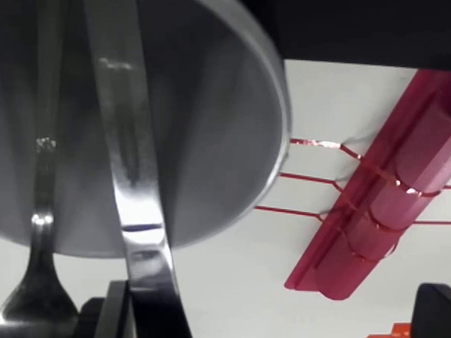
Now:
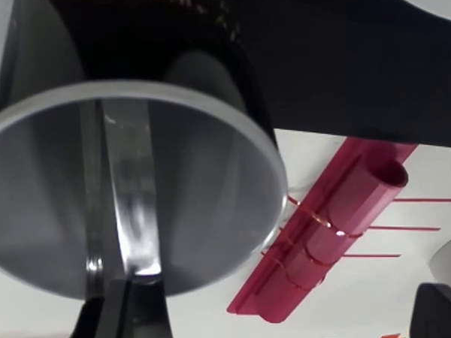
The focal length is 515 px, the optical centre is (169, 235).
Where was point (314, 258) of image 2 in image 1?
[380, 223]
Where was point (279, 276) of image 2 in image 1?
[341, 245]
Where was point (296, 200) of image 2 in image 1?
[356, 153]
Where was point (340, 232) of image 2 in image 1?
[410, 190]
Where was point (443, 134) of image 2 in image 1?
out of view
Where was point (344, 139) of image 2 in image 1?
[414, 72]
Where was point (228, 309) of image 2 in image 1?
[286, 284]
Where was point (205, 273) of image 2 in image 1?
[207, 217]
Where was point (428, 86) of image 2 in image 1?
out of view
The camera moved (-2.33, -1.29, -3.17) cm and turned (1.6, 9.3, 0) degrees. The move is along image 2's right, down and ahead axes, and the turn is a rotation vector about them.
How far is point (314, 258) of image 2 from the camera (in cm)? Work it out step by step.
In image 1: (380, 223)
Lens distortion: small
Corrected for the turn = (380, 223) rotated by (-1.6, -9.3, 0) degrees = (288, 238)
Shift in x = 288 - 314 = -26 px
Pixels from centre = 288 - 169 = 119 px
Depth = (focal length · move right - pixels from centre · move ahead) / shift = (515 · (-2.33) - 119 · (-3.17)) / (-26) = (-1199.95 - (-377.23)) / (-26) = -822.72 / (-26) = 31.6 cm
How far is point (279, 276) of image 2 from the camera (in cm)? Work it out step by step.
In image 1: (341, 245)
Lens distortion: small
Corrected for the turn = (341, 245) rotated by (-1.6, -9.3, 0) degrees = (252, 259)
Shift in x = 252 - 279 = -27 px
Pixels from centre = 252 - 169 = 83 px
Depth = (focal length · move right - pixels from centre · move ahead) / shift = (515 · (-2.33) - 83 · (-3.17)) / (-27) = (-1199.95 - (-263.11)) / (-27) = -936.84 / (-27) = 34.7 cm
